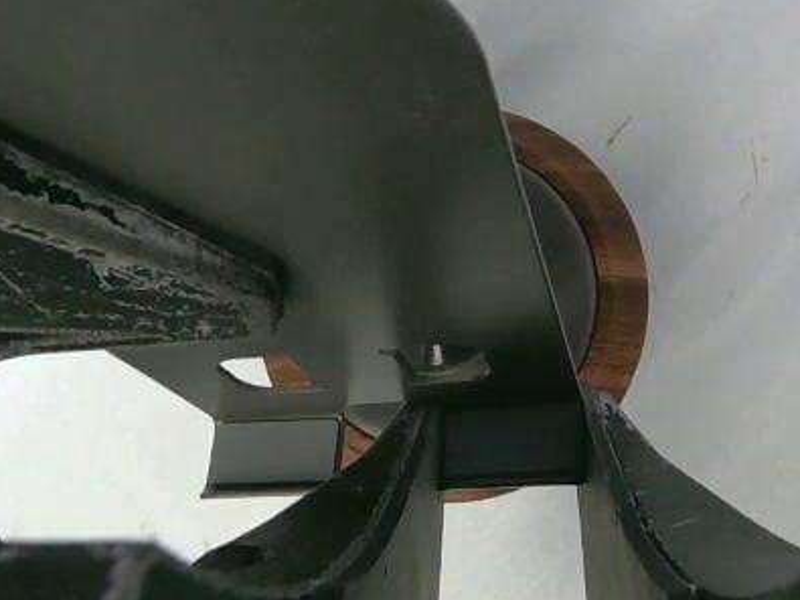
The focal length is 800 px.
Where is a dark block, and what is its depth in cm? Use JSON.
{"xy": [511, 442], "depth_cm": 13.7}
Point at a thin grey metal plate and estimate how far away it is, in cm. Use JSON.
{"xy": [266, 92], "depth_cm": 7.2}
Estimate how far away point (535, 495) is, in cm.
22.8
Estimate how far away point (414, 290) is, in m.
0.107
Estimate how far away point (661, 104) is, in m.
0.222
